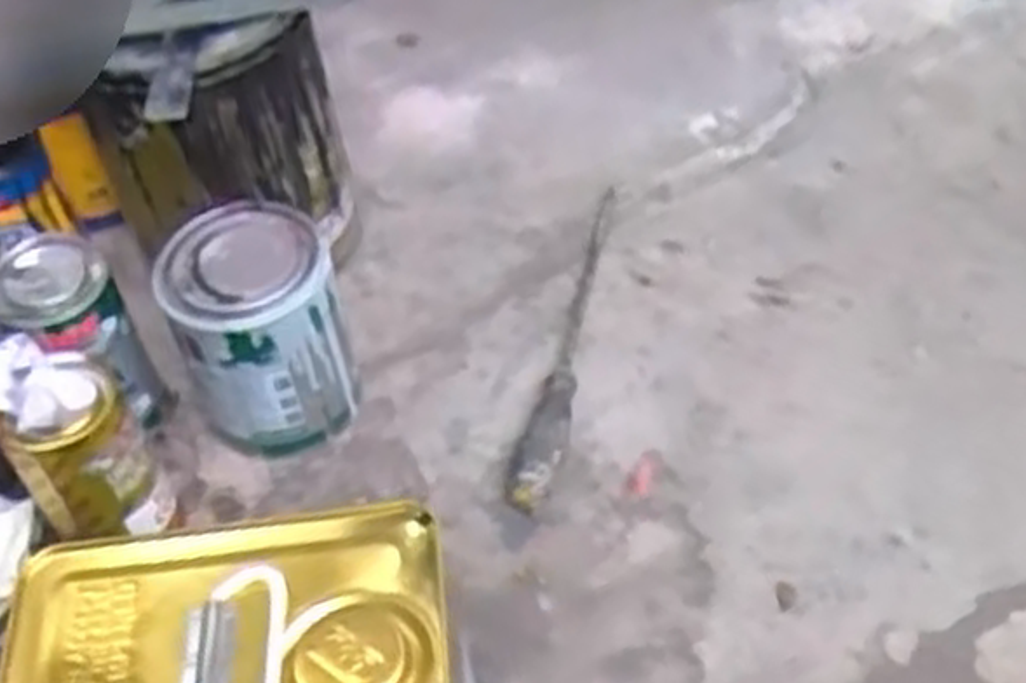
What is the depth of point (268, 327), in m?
0.80
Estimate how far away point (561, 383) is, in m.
0.89
